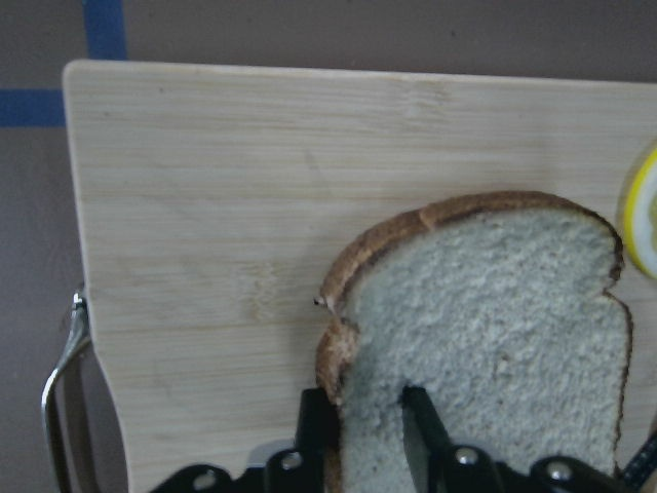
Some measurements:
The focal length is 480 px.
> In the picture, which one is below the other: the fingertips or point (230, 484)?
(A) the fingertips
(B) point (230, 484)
(B) point (230, 484)
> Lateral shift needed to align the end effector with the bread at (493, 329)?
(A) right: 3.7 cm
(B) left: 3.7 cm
(A) right: 3.7 cm
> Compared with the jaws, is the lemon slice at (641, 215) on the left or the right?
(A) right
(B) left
(A) right
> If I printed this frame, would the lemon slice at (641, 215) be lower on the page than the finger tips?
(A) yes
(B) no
(B) no
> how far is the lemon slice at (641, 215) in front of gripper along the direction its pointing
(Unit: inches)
0.3 in
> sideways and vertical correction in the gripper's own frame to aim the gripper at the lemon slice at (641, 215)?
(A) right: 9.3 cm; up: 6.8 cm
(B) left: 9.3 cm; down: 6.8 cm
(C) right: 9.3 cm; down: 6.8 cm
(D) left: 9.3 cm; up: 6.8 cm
(A) right: 9.3 cm; up: 6.8 cm
